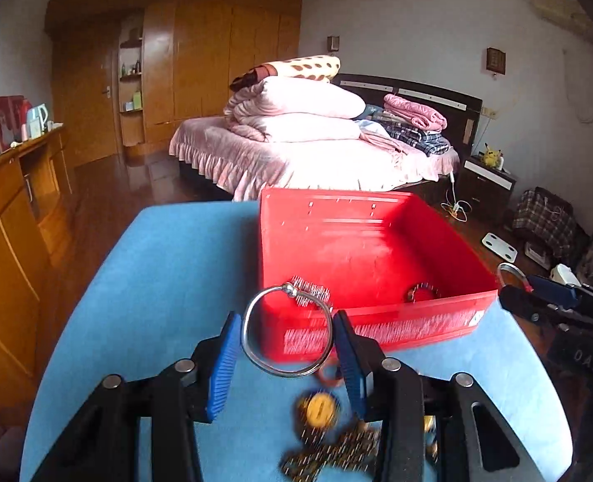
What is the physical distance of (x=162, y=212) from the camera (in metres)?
0.410

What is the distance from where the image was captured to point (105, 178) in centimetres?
207.6

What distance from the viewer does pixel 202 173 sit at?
1511 millimetres

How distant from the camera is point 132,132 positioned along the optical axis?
102.98 inches

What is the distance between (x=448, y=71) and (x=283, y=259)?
2.707 meters

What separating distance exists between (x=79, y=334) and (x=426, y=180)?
190.2cm

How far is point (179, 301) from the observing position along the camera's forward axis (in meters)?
0.251

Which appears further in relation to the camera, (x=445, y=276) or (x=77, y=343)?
(x=445, y=276)

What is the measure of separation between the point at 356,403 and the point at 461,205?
7.432ft

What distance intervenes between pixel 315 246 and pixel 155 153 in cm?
319.7

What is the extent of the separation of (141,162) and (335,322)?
3.228 m

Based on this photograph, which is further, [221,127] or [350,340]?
[221,127]

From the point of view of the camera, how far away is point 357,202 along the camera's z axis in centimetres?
38.1

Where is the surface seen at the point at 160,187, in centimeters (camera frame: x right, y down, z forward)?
(-113.1, -45.7, 188.7)

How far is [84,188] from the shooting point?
1.857 m

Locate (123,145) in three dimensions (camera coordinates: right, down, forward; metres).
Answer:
(-2.303, -1.321, 2.678)

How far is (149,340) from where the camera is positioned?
0.667 feet

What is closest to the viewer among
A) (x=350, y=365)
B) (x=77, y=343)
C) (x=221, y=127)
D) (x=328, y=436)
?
(x=350, y=365)

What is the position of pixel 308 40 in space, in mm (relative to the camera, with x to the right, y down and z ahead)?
(213, -2972, 2926)

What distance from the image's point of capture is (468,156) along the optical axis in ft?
6.226

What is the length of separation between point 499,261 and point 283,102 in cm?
159.1

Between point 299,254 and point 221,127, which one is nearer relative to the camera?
point 299,254

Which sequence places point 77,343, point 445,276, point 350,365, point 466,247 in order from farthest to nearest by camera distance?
point 445,276, point 466,247, point 77,343, point 350,365
